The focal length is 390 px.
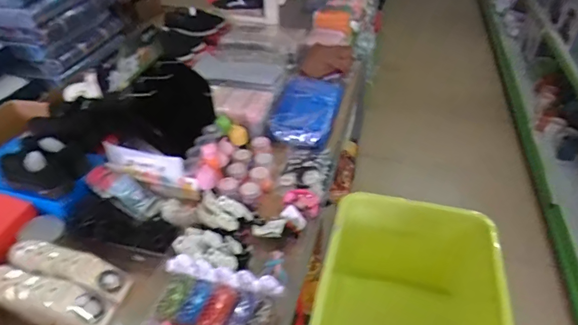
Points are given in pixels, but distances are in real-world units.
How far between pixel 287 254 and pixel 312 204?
201 millimetres

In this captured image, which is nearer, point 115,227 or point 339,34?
point 115,227

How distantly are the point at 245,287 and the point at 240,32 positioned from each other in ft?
5.210

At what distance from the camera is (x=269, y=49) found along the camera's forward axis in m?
1.915

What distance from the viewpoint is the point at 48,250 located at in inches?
36.14

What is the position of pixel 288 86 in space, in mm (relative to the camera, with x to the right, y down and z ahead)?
(-3, -307, 1586)

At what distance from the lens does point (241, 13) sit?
81.20 inches

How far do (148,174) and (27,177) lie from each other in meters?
0.317

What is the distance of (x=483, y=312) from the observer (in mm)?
1242

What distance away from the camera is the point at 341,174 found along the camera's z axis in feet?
7.075

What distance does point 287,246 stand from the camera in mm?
1038

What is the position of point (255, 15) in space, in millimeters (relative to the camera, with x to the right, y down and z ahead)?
(-174, -772, 2069)

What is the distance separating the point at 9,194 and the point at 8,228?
0.324 feet

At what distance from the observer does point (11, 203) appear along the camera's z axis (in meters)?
1.056

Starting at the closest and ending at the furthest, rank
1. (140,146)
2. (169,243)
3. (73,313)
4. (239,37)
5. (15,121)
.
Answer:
(73,313) → (169,243) → (140,146) → (15,121) → (239,37)

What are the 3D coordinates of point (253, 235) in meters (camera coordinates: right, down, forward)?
(-0.092, 0.190, 1.028)

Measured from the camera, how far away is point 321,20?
7.885 feet

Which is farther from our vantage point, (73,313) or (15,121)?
(15,121)

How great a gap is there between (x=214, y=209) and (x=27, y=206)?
49.9 centimetres

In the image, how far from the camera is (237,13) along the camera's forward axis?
206.8 cm

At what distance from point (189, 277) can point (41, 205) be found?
47.4cm

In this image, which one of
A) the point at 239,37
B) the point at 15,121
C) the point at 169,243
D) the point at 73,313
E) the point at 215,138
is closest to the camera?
the point at 73,313

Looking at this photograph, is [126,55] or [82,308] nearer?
[82,308]
